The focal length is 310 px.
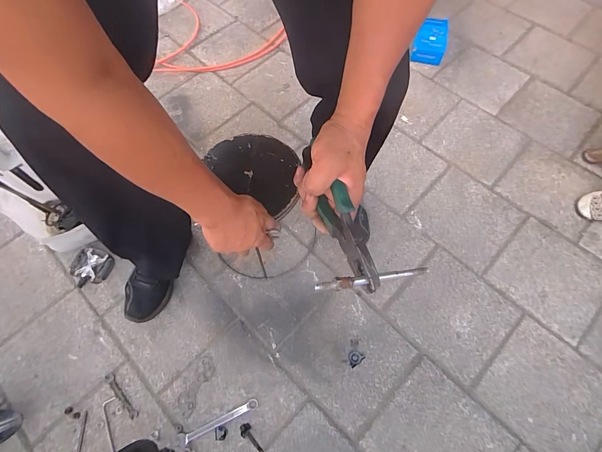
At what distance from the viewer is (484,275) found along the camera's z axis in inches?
31.46

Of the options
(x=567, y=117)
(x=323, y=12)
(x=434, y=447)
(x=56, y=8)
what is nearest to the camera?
(x=56, y=8)

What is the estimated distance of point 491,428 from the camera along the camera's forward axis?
0.663 m

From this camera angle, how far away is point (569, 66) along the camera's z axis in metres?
1.085

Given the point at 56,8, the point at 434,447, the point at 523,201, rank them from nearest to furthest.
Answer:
the point at 56,8
the point at 434,447
the point at 523,201

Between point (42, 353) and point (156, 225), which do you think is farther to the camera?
point (42, 353)

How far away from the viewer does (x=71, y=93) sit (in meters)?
0.243

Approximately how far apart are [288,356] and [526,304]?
597 millimetres

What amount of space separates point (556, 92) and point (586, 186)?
0.371m

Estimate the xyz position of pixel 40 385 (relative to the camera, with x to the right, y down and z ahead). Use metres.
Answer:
(-0.599, 0.367, 0.718)

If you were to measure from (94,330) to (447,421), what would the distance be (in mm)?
853

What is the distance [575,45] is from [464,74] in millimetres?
444

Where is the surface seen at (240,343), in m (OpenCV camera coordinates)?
(-0.146, 0.286, 0.760)

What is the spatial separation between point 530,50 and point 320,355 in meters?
1.277

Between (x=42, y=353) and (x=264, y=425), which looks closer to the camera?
(x=264, y=425)

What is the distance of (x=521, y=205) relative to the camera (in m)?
0.878

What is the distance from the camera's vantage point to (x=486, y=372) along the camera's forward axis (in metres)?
0.708

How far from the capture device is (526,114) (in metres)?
1.007

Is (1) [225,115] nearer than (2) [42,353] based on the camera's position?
No

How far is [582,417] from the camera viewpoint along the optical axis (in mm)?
666

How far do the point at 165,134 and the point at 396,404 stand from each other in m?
0.704

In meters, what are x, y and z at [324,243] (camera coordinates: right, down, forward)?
(0.064, 0.047, 0.853)

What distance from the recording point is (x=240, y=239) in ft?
1.632
